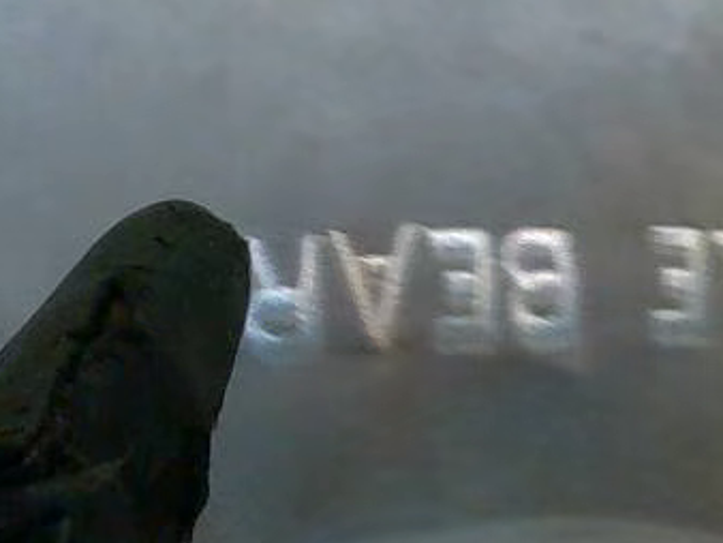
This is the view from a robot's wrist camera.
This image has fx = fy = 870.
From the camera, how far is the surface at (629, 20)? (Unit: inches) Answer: 7.2 in
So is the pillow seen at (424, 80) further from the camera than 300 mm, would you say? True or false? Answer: false
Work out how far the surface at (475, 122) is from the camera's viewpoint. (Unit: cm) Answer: 16.3 cm
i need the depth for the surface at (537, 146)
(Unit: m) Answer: 0.163 m
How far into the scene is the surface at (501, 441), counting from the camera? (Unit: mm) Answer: 162 mm
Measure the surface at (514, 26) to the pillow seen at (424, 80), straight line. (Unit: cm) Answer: 2.5 cm
